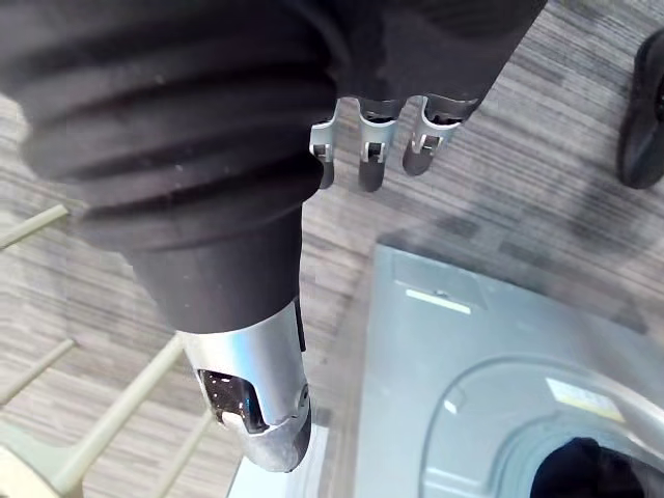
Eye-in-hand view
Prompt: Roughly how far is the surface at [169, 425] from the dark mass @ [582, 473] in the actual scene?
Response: Close to 0.961 m.

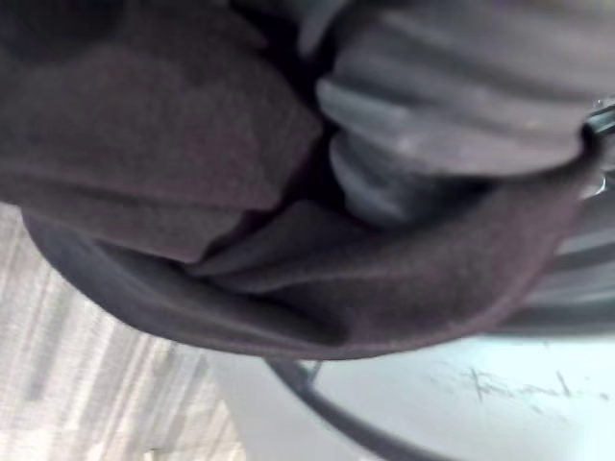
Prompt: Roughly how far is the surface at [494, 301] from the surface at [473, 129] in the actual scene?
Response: Close to 0.035 m.

